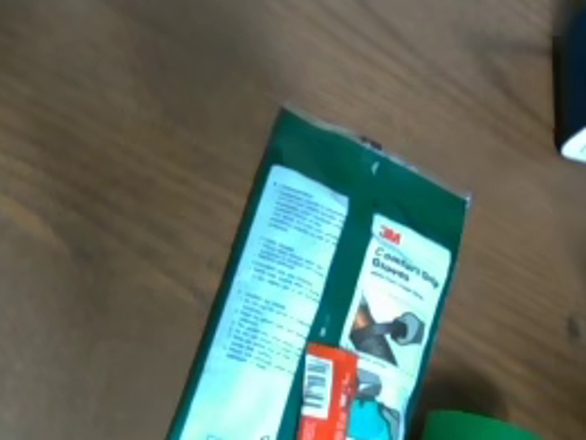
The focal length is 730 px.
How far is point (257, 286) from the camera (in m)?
0.406
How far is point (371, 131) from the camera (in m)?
0.467
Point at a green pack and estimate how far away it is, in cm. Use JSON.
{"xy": [351, 227], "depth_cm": 43.5}
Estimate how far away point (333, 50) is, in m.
0.469
